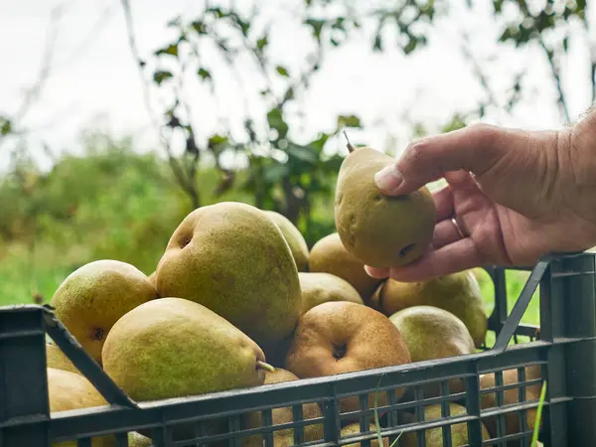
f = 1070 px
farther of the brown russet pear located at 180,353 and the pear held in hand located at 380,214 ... The pear held in hand.
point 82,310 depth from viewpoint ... 716 mm.
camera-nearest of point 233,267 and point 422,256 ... Point 233,267.
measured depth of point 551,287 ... 711 mm.
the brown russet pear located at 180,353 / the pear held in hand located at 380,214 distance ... 205 mm.
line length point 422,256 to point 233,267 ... 187 mm.
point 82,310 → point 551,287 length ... 313 mm.
